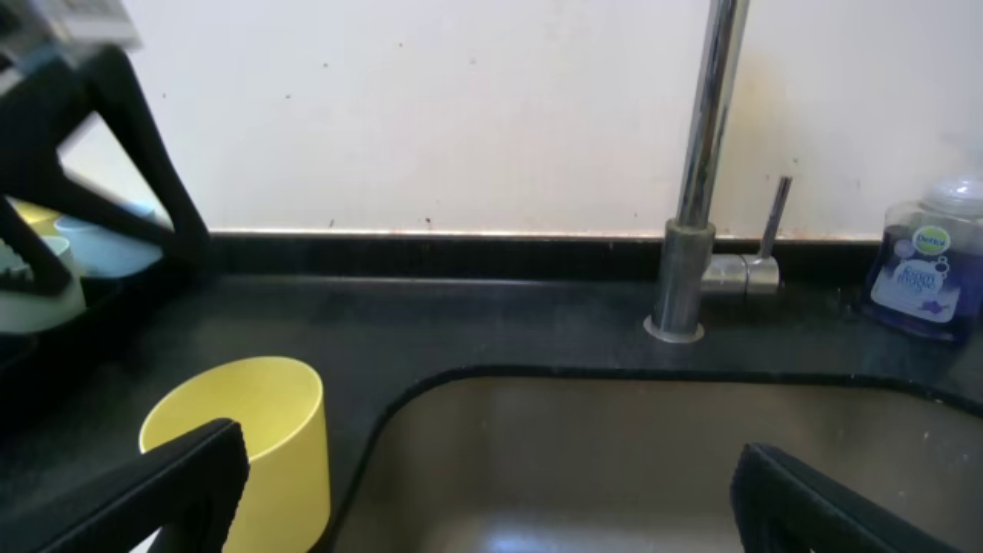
jaw tips to the soap bottle at [930, 254] forward along the approach axis (m) ... 0.286
the soap bottle at [930, 254] lateral side relative to the gripper ... right
